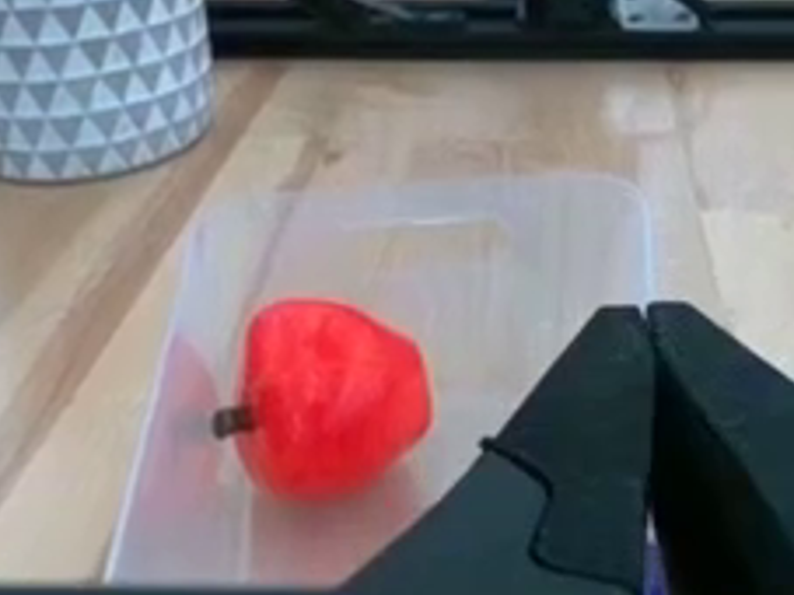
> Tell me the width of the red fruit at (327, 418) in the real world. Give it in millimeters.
Roughly 57mm
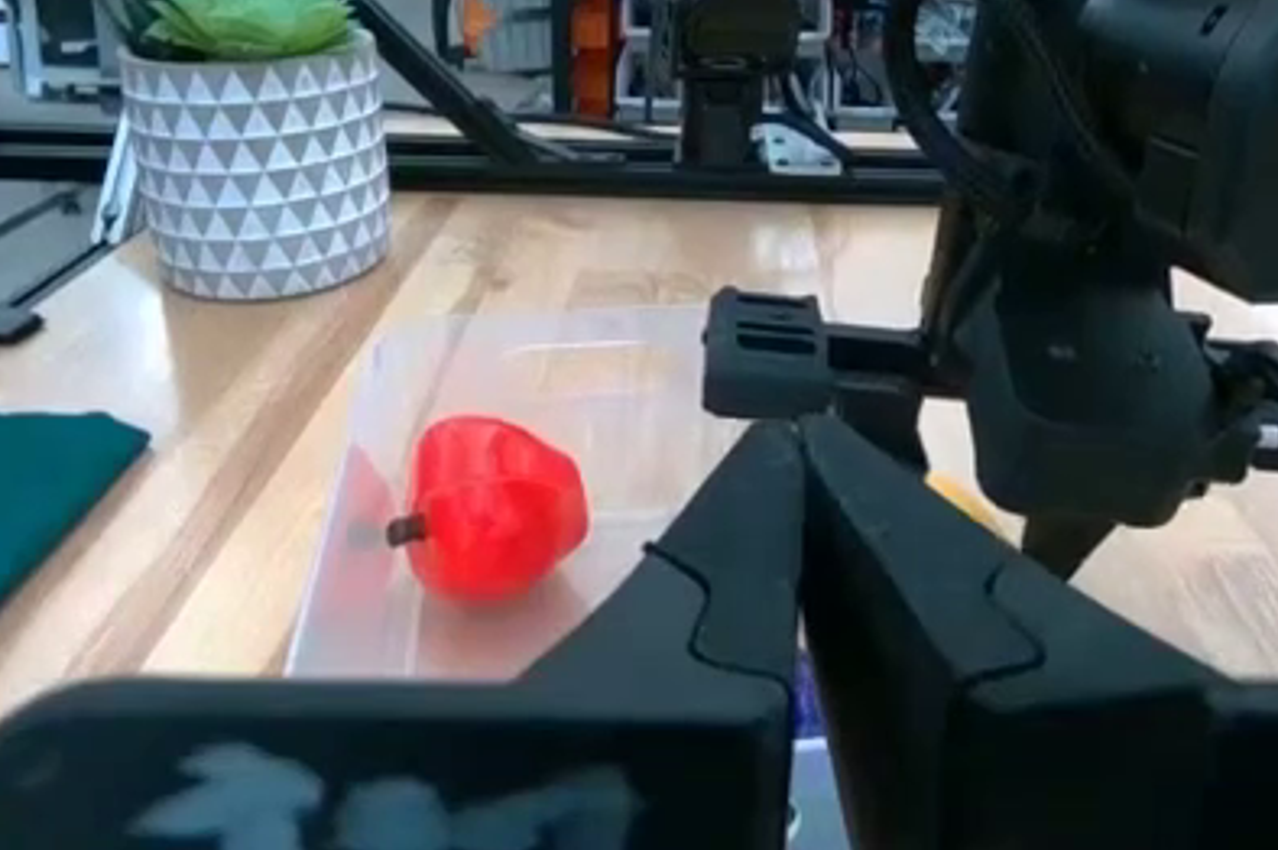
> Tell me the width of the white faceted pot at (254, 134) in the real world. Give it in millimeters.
Roughly 125mm
